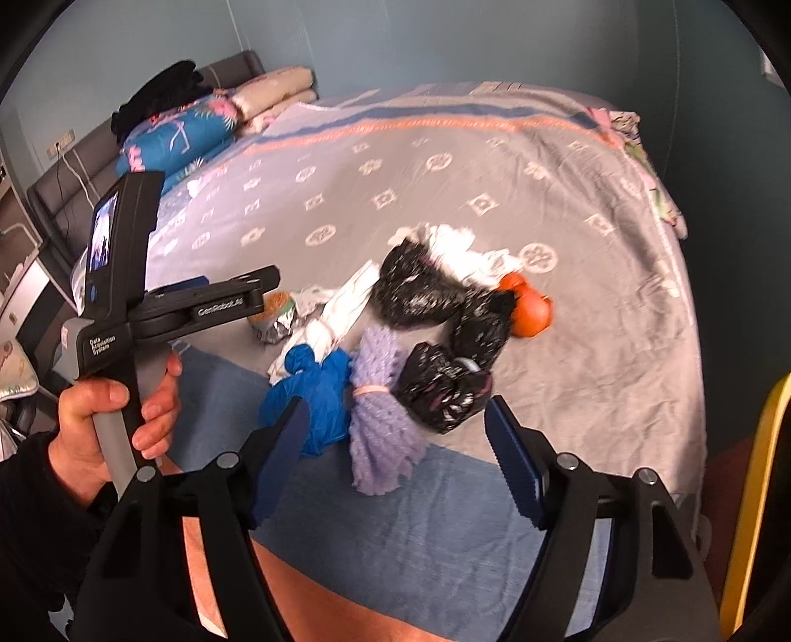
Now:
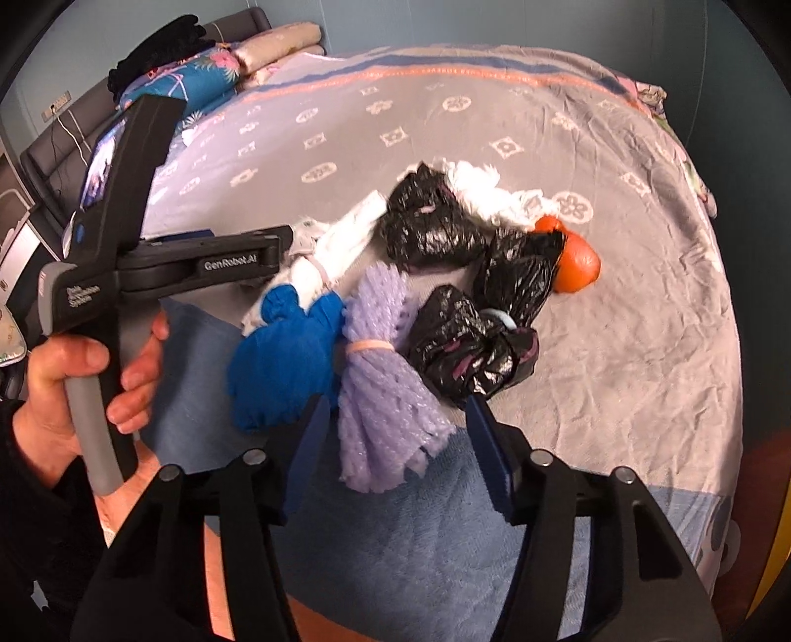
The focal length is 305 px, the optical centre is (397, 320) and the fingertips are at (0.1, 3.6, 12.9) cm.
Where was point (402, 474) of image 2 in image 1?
[396, 479]
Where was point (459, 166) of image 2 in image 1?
[439, 230]
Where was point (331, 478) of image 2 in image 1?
[344, 488]
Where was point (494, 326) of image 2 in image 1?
[461, 371]
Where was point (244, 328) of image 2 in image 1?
[270, 377]
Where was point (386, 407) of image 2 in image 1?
[382, 431]
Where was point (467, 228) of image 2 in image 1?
[443, 292]
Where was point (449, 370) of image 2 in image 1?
[427, 405]
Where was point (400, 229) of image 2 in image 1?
[390, 297]
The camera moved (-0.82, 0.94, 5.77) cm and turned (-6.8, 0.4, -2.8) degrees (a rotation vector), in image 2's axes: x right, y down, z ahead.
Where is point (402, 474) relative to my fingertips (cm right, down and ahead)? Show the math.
In image 1: (396, 479)
Lens distortion: too large to triangulate
Depth by eye ≈ 11.5 cm
Right of the camera ≈ 0.2 cm
Down from the camera ≈ 6.4 cm
Offset = (right, down, depth) − fingertips = (0.2, 6.4, 11.5) − (0.1, 3.6, 12.9) = (0.1, 2.8, -1.4) cm
Would closing now pinch that exact spot? no
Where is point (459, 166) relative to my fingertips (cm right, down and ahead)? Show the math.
In image 1: (439, 230)
Lens distortion: too large to triangulate
Depth by eye ≈ 25.3 cm
Right of the camera ≈ 5.7 cm
Down from the camera ≈ -14.4 cm
Offset = (right, down, depth) − fingertips = (5.7, -14.4, 25.3) − (0.1, 3.6, 12.9) = (5.6, -18.0, 12.4) cm
Would closing now pinch that exact spot? no
